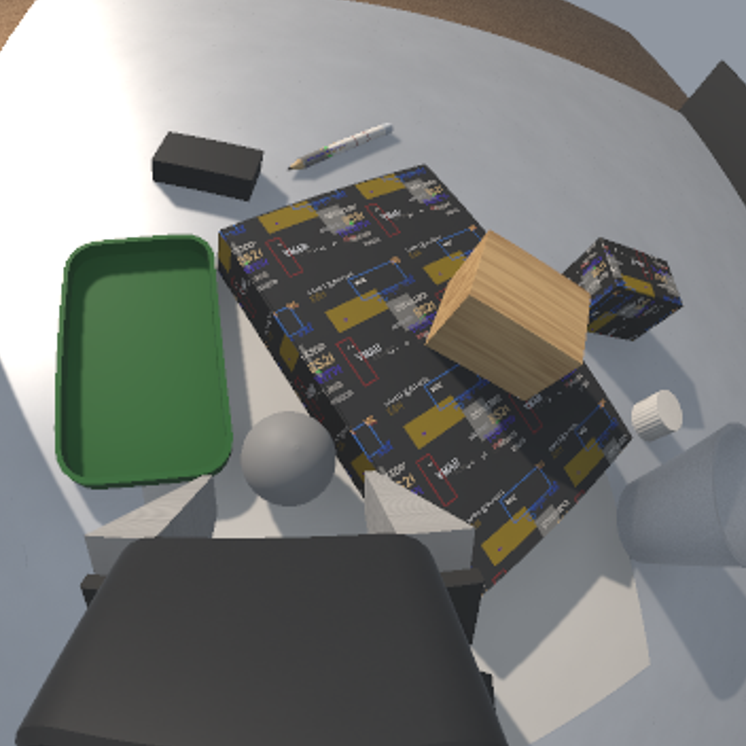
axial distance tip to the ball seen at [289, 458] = 2 cm.
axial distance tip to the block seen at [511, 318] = 3 cm.
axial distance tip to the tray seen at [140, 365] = 7 cm.
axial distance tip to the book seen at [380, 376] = 6 cm.
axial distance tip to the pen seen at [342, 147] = 19 cm.
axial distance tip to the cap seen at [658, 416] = 9 cm.
